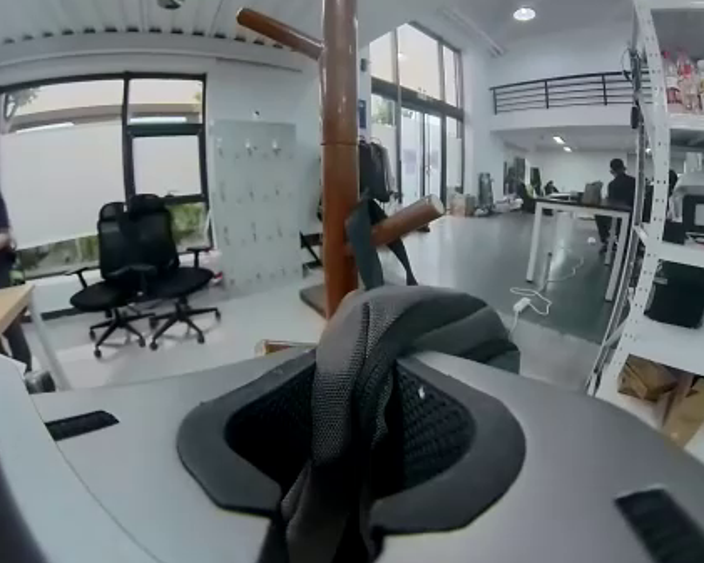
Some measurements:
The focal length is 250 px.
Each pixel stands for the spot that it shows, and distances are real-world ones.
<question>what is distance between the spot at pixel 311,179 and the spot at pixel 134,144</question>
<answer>2.18 m.</answer>
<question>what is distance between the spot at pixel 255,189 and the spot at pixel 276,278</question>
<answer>1.01 m.</answer>
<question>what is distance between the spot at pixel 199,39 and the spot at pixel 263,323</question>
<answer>2.98 m.</answer>
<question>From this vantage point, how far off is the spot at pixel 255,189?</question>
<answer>2.31 m.</answer>
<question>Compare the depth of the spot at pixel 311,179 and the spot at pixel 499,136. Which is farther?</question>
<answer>The spot at pixel 499,136.</answer>
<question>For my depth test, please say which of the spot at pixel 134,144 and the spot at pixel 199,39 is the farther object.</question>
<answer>The spot at pixel 134,144.</answer>
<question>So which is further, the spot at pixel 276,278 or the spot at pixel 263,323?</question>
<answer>The spot at pixel 276,278.</answer>
